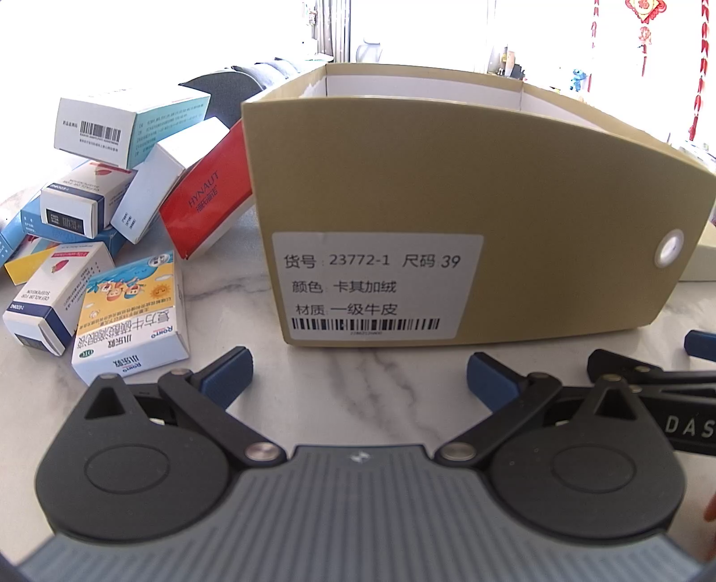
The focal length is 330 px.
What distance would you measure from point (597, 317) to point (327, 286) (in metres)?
0.149

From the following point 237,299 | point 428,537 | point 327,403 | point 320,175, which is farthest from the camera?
point 237,299

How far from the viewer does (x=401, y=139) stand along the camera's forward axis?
0.096 metres

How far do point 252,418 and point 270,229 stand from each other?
81 mm

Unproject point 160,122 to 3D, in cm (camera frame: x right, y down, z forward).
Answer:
(-13.9, -10.8, 18.5)

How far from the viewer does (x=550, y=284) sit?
0.134 m

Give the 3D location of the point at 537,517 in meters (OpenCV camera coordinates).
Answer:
(0.029, 0.039, 0.038)

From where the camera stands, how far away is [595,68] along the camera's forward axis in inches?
80.89

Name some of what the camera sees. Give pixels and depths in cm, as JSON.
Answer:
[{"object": "open tan shoebox", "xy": [448, 179], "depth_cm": 10.5}]

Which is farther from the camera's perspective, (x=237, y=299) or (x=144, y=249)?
(x=144, y=249)

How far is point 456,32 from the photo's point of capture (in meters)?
3.416

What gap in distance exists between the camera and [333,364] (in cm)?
15.5

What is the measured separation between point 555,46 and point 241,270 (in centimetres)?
397.2

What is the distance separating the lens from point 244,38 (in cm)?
162.8

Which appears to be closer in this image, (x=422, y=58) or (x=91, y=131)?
(x=91, y=131)

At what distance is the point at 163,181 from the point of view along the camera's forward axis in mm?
191

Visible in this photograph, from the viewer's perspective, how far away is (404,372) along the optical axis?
0.501 ft

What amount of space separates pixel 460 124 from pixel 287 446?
0.440 ft
